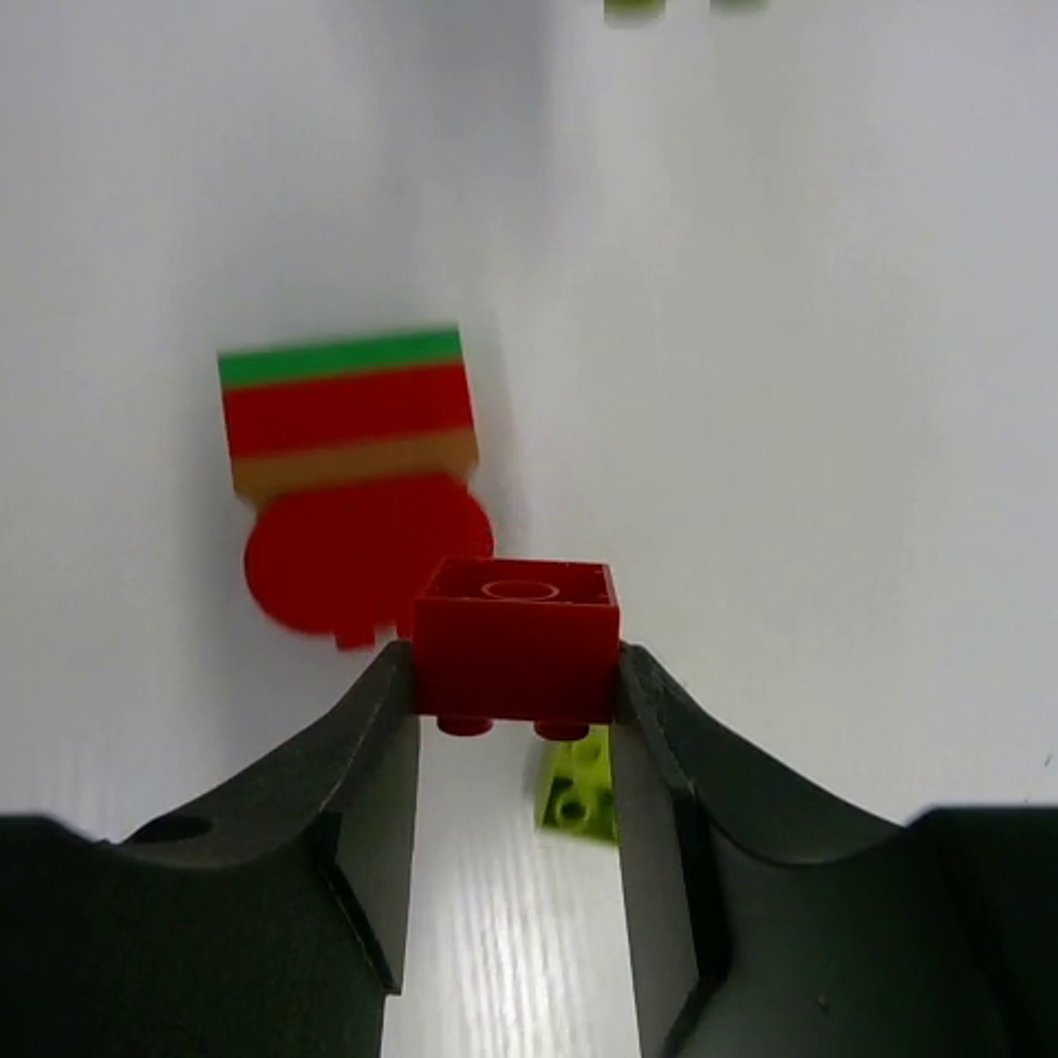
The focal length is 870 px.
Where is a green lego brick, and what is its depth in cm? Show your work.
Position in the image: (274, 364)
Edge pixels: (219, 371), (460, 344)
Apparent size = sqrt((460 - 219)**2 + (371 - 344)**2) = 243 px
Physical size ~ 6.3 cm
Distance = focal length * physical size / apparent size = 870 * 6.3 / 243 = 22.6 cm
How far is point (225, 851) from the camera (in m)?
0.066
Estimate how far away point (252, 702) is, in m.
0.242
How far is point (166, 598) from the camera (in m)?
0.243
